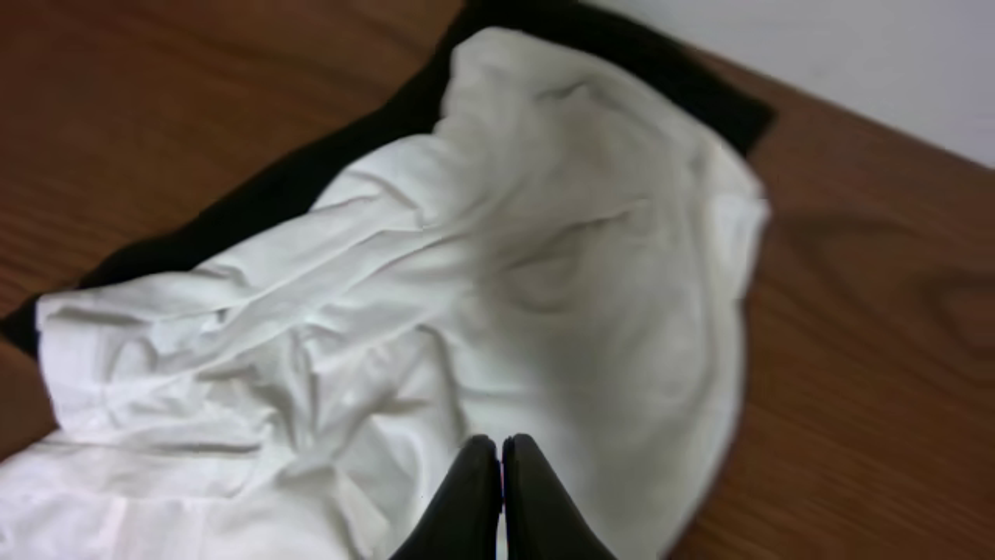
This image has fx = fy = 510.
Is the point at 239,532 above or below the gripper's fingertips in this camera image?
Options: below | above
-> below
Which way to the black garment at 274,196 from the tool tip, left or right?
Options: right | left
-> left
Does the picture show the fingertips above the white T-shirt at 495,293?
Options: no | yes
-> no
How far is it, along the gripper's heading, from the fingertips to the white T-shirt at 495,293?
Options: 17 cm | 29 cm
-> 17 cm
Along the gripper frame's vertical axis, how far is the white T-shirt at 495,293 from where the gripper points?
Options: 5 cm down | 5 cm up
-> 5 cm down
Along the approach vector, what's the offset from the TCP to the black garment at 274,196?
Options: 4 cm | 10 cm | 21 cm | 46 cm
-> 21 cm
